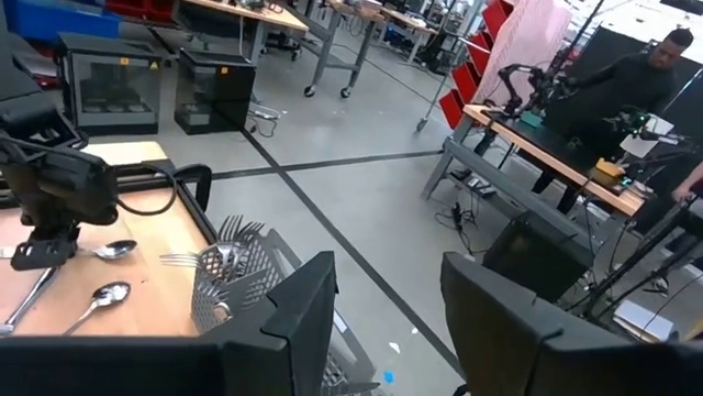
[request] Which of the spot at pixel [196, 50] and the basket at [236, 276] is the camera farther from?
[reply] The spot at pixel [196, 50]
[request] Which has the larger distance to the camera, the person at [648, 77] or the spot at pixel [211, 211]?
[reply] The person at [648, 77]
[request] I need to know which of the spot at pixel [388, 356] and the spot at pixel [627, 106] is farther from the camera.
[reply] The spot at pixel [627, 106]
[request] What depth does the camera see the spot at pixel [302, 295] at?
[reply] 0.07 m
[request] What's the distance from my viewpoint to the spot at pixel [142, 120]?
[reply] 2.28 m
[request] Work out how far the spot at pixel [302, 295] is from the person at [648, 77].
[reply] 3.48 m
